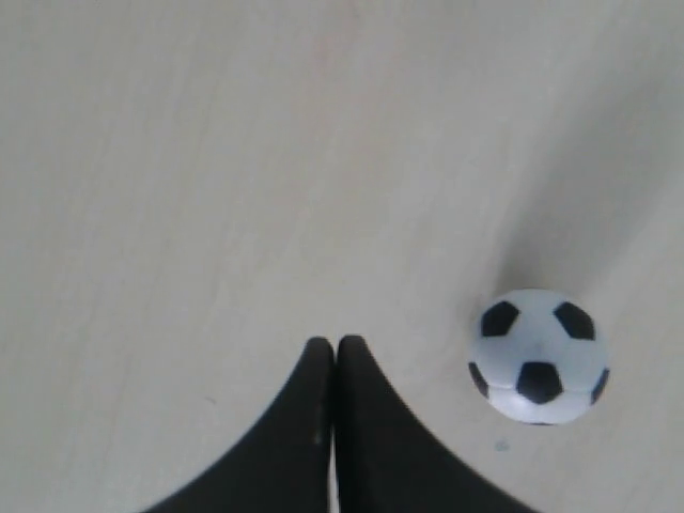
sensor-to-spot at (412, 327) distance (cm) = 15.7
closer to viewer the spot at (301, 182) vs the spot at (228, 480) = spot at (228, 480)
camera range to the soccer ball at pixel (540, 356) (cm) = 12.1
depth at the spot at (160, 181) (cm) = 14.8
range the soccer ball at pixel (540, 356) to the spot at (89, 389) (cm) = 13.2
